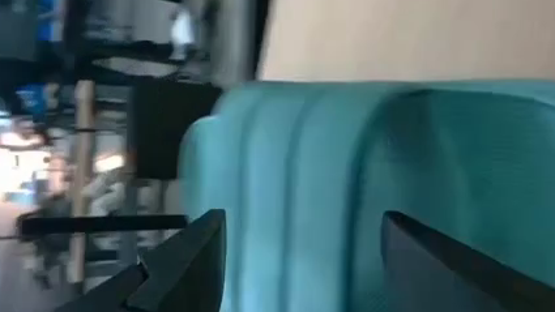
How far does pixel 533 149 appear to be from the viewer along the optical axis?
0.103 m

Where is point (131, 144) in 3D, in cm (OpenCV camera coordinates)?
(-80.9, -6.5, 231.6)

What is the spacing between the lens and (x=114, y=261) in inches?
112.32

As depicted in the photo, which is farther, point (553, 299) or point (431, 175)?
point (431, 175)

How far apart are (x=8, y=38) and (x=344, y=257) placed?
300.1cm

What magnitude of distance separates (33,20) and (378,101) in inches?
118.72

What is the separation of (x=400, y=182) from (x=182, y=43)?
304.3 cm

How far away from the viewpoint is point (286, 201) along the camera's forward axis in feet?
0.452

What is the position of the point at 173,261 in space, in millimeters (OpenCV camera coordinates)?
(-19, 19, 75)

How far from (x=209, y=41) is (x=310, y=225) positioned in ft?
8.935

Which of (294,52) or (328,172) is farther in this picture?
(294,52)

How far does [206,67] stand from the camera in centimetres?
270.4

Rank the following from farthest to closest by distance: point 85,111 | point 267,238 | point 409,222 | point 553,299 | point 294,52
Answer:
point 85,111 → point 294,52 → point 267,238 → point 409,222 → point 553,299

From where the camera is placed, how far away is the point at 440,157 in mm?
121

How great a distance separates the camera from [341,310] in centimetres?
11.7

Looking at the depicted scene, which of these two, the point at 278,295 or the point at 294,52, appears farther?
the point at 294,52

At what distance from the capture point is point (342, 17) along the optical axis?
0.673ft

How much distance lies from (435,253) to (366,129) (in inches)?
1.74

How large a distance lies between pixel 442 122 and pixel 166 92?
2419 millimetres

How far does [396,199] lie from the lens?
123mm

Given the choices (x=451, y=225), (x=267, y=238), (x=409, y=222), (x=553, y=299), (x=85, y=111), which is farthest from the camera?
(x=85, y=111)

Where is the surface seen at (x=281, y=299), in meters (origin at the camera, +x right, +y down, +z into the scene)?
(0.001, 0.046, 0.137)

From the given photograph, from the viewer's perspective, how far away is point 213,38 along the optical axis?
264.5 cm
